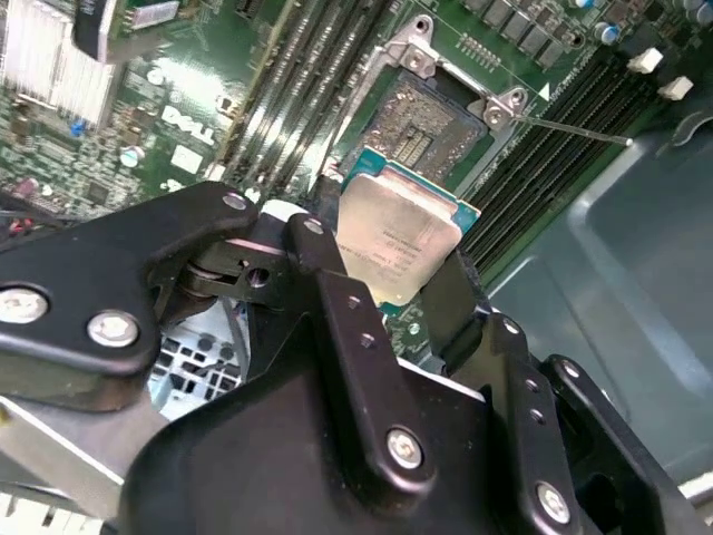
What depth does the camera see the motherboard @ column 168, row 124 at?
22.0 centimetres
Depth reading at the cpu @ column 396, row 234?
14.6 centimetres
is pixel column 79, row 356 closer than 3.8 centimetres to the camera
no
